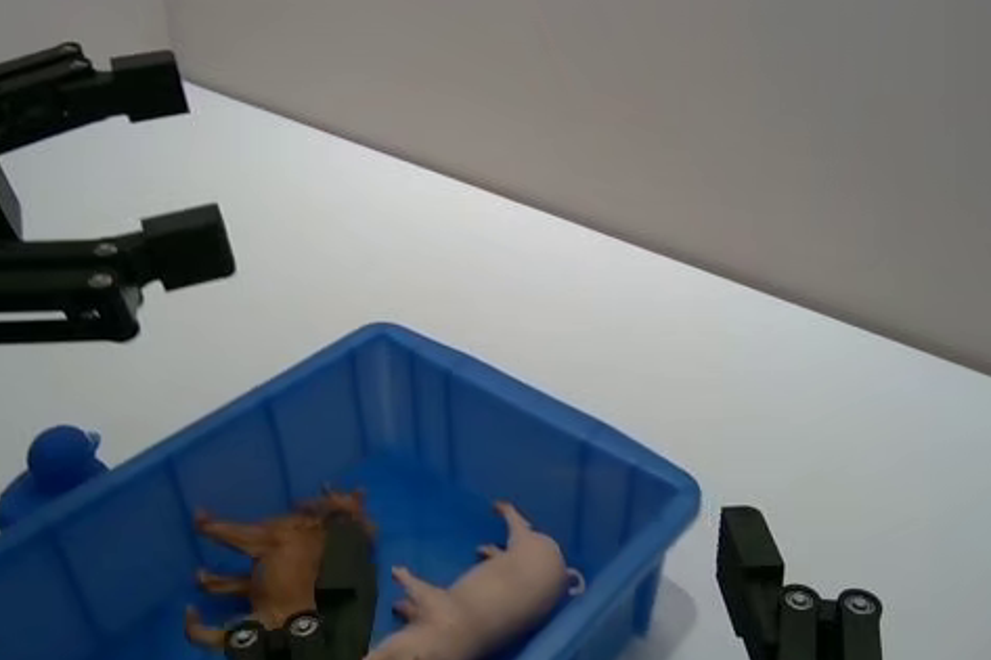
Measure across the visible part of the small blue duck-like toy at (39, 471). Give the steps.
Actual span ≈ 4.6 cm
Edges: (3, 492), (99, 437)
Span in the image = √((99 - 3)² + (492 - 437)²) = 111 px
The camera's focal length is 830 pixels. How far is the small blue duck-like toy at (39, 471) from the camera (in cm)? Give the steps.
Depth = focal length · actual span / span in the image = 830 · 4.6 / 111 = 34.4 cm
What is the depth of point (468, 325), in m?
0.52
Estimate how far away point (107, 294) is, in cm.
18.6
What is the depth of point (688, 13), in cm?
51.1
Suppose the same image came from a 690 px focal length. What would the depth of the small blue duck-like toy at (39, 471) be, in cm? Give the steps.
Depth = focal length · actual span / span in the image = 690 · 4.6 / 111 = 28.6 cm
